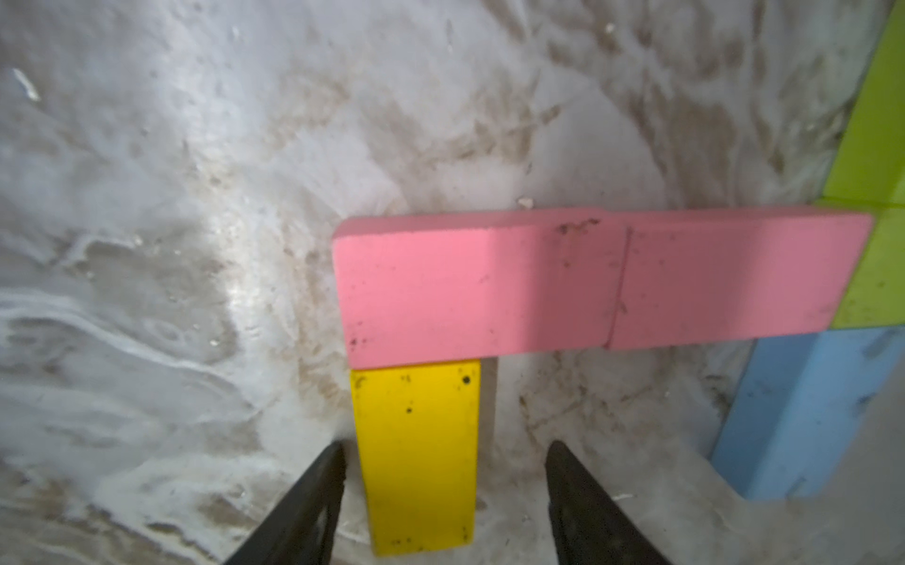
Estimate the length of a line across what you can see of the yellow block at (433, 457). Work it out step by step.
Real size ≈ 3.0 cm
Edge pixels: (360, 464), (477, 453)
Size in the image = √((477 − 360)² + (464 − 453)²) = 118 px
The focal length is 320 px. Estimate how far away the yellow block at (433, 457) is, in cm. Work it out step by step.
Depth = focal length × real size ÷ size in the image = 320 × 3.0 ÷ 118 = 8.1 cm
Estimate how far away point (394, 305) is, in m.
0.066
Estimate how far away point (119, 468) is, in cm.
8.9
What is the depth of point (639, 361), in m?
0.097
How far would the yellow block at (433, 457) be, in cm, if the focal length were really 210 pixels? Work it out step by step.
Depth = focal length × real size ÷ size in the image = 210 × 3.0 ÷ 118 = 5.3 cm
